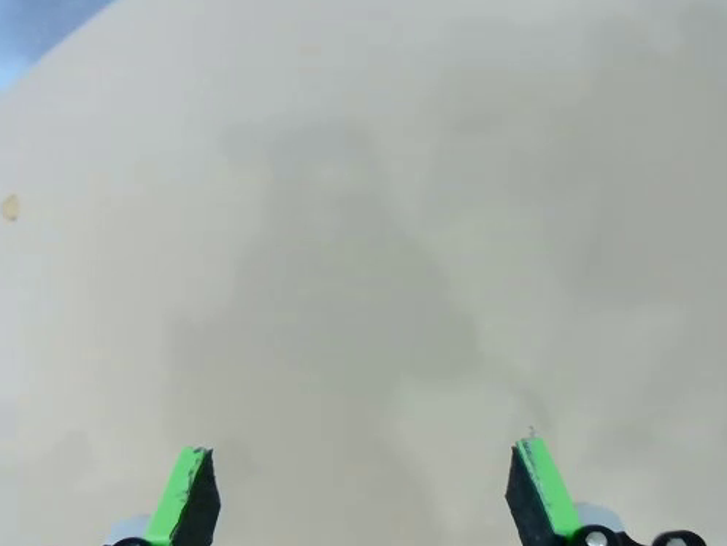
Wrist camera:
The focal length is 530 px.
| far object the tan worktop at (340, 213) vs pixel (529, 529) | The tan worktop at (340, 213). |
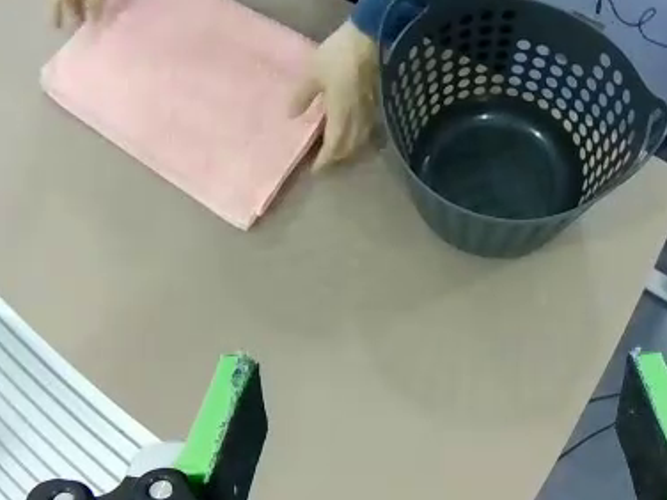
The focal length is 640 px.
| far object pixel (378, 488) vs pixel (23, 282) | Pixel (23, 282). |
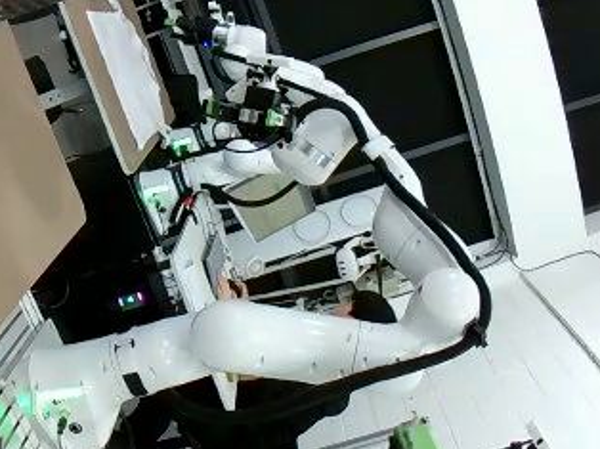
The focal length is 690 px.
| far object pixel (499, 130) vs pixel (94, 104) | Pixel (499, 130). |
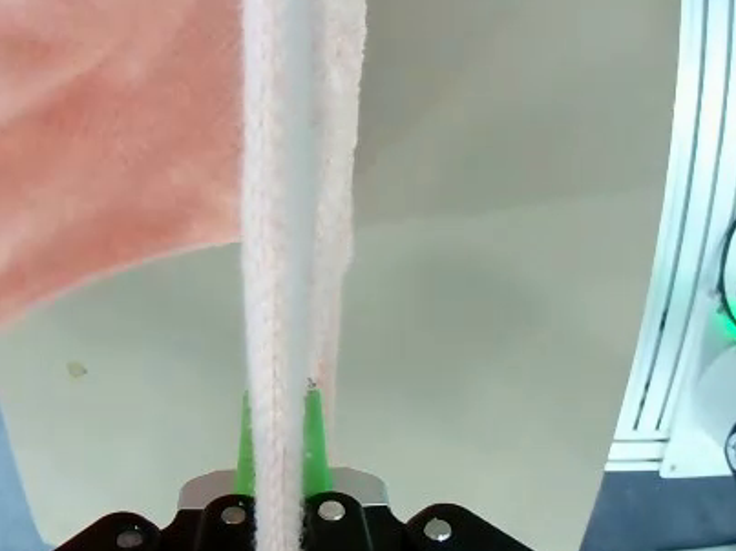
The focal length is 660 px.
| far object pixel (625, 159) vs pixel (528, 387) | Pixel (528, 387). |
